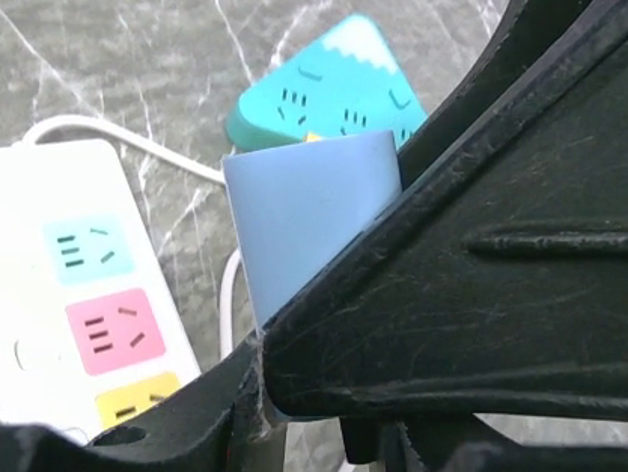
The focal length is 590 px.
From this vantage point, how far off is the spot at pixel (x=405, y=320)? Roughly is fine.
Depth: 80 mm.

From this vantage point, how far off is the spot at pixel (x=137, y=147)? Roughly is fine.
Depth: 350 mm.

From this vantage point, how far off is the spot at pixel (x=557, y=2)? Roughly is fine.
Depth: 116 mm.

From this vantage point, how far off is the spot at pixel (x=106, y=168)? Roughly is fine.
Depth: 298 mm.

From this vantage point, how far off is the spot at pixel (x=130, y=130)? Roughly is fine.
Depth: 354 mm.

